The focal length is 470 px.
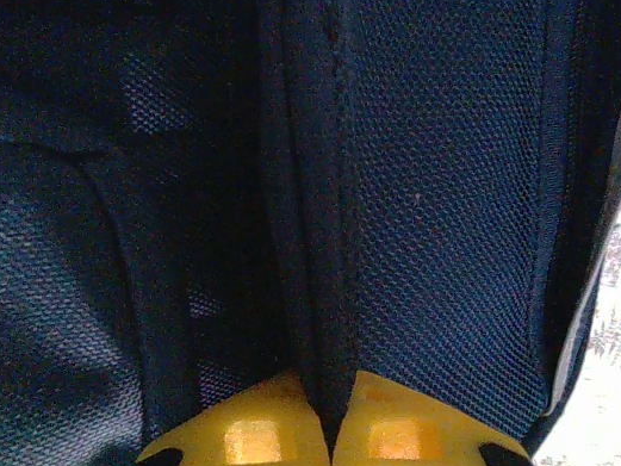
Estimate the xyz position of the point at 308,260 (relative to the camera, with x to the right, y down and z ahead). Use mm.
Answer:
(0, 4, 73)

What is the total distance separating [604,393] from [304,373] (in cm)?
46.2

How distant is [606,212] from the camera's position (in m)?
0.123

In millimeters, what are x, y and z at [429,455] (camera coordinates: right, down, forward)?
(18, 34, 71)

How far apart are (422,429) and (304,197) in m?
0.040

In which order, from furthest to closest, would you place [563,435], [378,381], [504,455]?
[563,435], [378,381], [504,455]

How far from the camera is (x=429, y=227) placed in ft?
0.335

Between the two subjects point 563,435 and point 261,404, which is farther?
point 563,435

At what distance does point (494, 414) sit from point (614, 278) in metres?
0.339

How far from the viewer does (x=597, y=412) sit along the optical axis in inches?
16.76

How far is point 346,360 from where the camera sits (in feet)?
0.239

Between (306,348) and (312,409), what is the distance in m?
0.010

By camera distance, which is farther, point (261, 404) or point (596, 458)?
point (596, 458)

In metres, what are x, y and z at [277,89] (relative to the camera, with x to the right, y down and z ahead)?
(-0.005, -0.022, 0.070)

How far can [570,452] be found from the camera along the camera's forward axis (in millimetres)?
416

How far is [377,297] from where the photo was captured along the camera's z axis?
9.9 cm

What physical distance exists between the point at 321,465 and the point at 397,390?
0.024 meters

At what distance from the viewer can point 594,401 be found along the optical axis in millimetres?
416

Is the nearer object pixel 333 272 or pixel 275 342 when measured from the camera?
pixel 333 272

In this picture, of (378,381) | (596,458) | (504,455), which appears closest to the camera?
(504,455)

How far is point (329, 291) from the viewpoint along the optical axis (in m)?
0.072

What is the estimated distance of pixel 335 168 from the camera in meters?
0.071

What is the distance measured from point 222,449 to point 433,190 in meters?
0.066
